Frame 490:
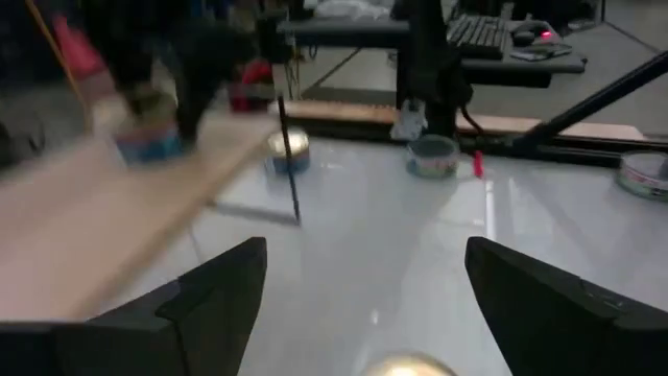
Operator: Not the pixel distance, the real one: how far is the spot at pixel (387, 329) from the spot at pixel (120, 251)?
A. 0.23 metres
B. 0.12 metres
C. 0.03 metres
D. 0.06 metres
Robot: A.
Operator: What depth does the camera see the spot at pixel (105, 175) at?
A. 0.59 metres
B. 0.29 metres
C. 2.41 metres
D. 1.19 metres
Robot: B.
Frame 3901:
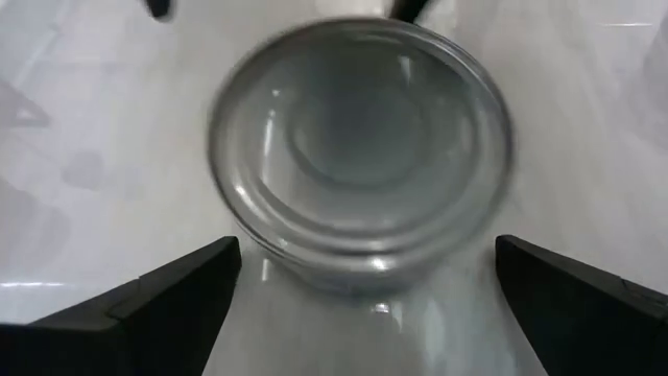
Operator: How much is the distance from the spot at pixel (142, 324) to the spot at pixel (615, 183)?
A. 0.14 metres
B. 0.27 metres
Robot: A.
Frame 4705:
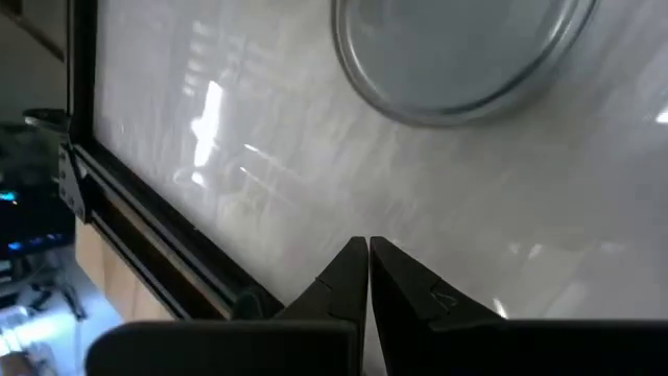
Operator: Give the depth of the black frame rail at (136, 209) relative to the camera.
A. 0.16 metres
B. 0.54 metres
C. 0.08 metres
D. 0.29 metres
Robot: D.
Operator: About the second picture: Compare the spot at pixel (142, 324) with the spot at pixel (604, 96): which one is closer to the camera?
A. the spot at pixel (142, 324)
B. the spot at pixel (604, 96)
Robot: A.
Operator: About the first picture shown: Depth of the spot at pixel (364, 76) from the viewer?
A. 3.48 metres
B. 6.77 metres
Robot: A.
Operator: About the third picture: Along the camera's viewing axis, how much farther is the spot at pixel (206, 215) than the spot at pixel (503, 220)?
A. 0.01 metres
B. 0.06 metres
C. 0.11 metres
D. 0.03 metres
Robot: C.
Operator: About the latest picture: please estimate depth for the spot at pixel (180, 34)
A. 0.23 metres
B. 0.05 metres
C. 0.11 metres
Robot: A.
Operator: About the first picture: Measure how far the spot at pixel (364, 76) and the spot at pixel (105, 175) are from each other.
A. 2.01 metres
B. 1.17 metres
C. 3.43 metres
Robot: C.
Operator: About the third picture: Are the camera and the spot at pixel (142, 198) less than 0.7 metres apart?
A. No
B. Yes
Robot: B.
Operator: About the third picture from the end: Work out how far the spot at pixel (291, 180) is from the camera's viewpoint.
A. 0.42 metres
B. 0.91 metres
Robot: A.
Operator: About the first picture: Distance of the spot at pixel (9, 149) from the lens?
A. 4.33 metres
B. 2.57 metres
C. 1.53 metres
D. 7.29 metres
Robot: B.
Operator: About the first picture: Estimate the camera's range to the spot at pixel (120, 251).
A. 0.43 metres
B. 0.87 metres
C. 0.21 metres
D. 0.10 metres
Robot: C.
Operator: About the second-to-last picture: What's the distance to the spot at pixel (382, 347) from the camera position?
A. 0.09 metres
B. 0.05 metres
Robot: A.
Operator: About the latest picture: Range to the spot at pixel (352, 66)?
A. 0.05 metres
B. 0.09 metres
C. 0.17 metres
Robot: C.
